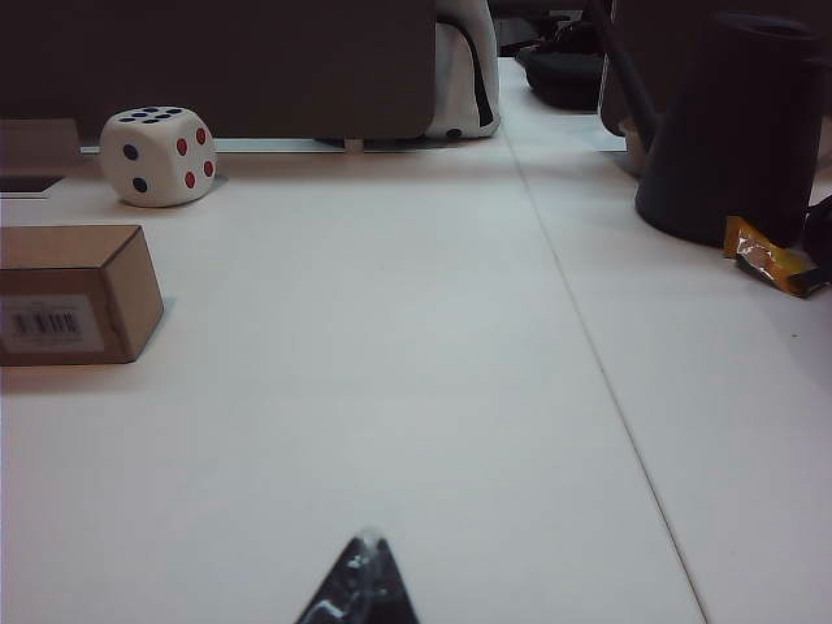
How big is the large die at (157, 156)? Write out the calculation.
Actual span ≈ 10.0 cm
Opposite edges: (157, 107), (157, 206)
Apparent span = 206 − 107 = 99 px
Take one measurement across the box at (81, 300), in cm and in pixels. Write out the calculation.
Actual span ≈ 8.8 cm
Opposite edges: (81, 226), (81, 363)
Apparent span = 363 − 226 = 137 px
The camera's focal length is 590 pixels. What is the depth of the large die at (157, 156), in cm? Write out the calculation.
Distance from the camera = focal length × actual span / apparent span = 590 × 10.0 / 99 = 59.6 cm
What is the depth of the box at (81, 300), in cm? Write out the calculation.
Distance from the camera = focal length × actual span / apparent span = 590 × 8.8 / 137 = 37.9 cm
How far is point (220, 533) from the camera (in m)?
0.264
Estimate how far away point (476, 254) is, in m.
0.503
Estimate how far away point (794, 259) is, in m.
0.462
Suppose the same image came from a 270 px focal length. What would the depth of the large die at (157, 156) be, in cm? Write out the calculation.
Distance from the camera = focal length × actual span / apparent span = 270 × 10.0 / 99 = 27.3 cm
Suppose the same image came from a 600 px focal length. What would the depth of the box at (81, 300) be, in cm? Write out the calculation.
Distance from the camera = focal length × actual span / apparent span = 600 × 8.8 / 137 = 38.5 cm
